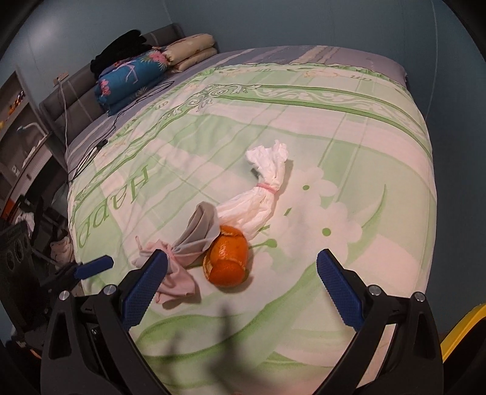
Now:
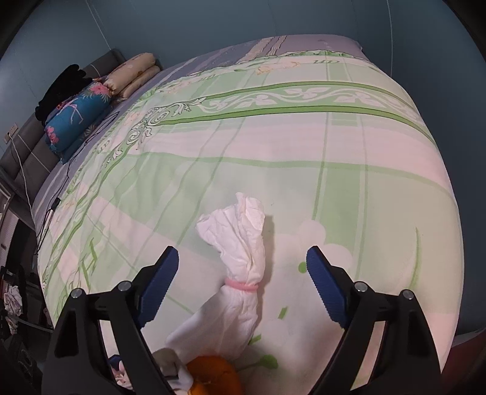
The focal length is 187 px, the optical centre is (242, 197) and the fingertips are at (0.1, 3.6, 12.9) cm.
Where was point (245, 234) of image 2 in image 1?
[275, 158]
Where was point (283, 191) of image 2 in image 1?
[303, 150]
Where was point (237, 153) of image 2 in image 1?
[278, 125]
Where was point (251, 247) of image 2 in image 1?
[277, 166]
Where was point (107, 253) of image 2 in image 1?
[161, 174]
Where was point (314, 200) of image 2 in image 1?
[321, 157]
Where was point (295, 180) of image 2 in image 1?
[312, 145]
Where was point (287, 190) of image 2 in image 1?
[305, 150]
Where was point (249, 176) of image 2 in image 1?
[283, 139]
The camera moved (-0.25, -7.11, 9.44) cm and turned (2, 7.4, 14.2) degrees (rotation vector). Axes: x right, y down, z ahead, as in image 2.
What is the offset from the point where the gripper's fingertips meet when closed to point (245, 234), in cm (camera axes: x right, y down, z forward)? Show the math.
Same point in image 1: (275, 158)
Lens distortion: small
With the camera's turn undone = (275, 158) rotated by (-2, -7.4, -14.2) degrees = (241, 161)
Shift in y = 161 - 234 = -73 px
Pixels from centre = 161 - 197 = -36 px
Depth = (focal length * move down - pixels from centre * move ahead) / shift = (187 * (-7.11) - (-36) * 9.44) / (-73) = (-1329.57 - (-339.84)) / (-73) = -989.73 / (-73) = 13.6 cm
Right of the camera = (x - centre x) * depth / focal length = (245 - 242) * 13.6 / 187 = 0.2 cm
Down from the camera = (y - centre y) * depth / focal length = (234 - 197) * 13.6 / 187 = 2.7 cm
Offset = (right, down, depth) - fingertips = (0.2, 2.7, 13.6) - (0.1, 3.6, 12.9) = (0.1, -0.9, 0.7) cm
Between the fingers? maybe
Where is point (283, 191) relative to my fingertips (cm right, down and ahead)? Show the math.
Same point in image 1: (303, 150)
Lens distortion: too large to triangulate
Estimated depth ≈ 17.6 cm
Right of the camera = (x - centre x) * depth / focal length = (283 - 242) * 17.6 / 187 = 3.9 cm
Down from the camera = (y - centre y) * depth / focal length = (191 - 197) * 17.6 / 187 = -0.6 cm
Offset = (right, down, depth) - fingertips = (3.9, -0.6, 17.6) - (0.1, 3.6, 12.9) = (3.8, -4.2, 4.7) cm
Between the fingers? no
